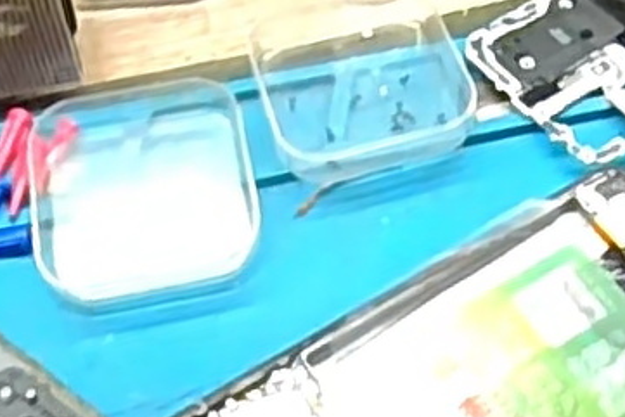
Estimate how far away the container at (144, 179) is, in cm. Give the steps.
Opposite edges: (29, 201), (260, 203)
Physical size ≈ 6.9 cm
Size in pixels = √((260 - 29)² + (203 - 201)²) = 231 px
Focal length ≈ 1090 px
Distance = focal length × physical size / size in pixels = 1090 × 6.9 / 231 = 32.6 cm
